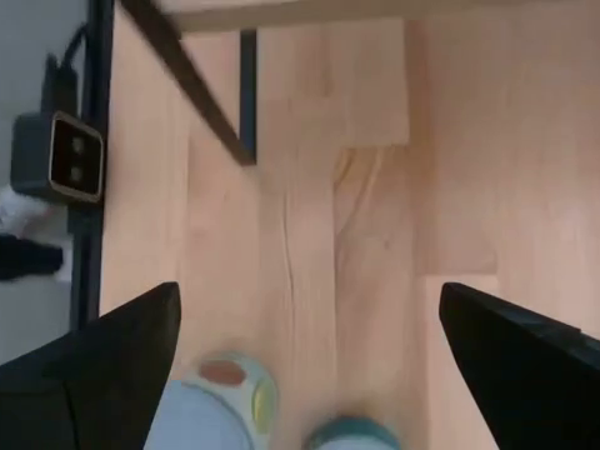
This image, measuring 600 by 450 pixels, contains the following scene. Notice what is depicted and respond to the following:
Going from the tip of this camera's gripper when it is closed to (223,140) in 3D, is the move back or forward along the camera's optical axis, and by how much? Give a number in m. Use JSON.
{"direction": "forward", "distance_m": 0.087}

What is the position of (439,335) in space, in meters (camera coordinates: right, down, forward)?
(0.077, 0.062, 0.228)

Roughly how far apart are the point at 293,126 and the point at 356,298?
11.0cm

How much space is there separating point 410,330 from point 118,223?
0.613ft

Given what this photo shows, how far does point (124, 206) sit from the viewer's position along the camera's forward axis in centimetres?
24.9

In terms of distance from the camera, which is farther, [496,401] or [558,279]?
[558,279]

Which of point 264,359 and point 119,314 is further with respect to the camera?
point 264,359

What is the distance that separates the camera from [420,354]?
22.8 cm

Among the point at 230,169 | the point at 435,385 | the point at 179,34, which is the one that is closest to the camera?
the point at 179,34

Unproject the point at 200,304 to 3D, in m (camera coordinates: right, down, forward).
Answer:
(-0.059, 0.047, 0.238)

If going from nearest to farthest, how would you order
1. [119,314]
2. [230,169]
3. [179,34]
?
1. [119,314]
2. [179,34]
3. [230,169]

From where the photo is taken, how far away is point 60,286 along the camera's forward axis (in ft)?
0.809

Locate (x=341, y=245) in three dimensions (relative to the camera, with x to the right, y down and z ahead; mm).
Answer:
(24, 12, 238)

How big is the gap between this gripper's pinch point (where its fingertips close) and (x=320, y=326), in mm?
130

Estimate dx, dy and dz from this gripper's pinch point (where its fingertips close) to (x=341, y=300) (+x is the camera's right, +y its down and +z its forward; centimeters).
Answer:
(1.9, 2.4, 12.4)

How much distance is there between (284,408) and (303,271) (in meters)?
0.078

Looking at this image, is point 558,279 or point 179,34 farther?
point 558,279

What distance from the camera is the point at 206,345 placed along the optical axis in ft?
0.772

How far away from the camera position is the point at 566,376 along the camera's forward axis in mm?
68

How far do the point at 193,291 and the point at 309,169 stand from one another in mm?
101

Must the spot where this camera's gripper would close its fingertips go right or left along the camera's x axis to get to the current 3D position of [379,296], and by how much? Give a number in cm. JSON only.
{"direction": "right", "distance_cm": 4.0}

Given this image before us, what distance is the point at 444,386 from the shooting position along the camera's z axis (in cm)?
22.5

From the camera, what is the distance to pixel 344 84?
25.1cm

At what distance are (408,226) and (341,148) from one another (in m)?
0.061

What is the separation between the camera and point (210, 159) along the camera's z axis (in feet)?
0.818

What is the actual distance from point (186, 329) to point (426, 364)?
13.9cm

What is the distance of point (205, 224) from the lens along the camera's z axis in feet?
0.802
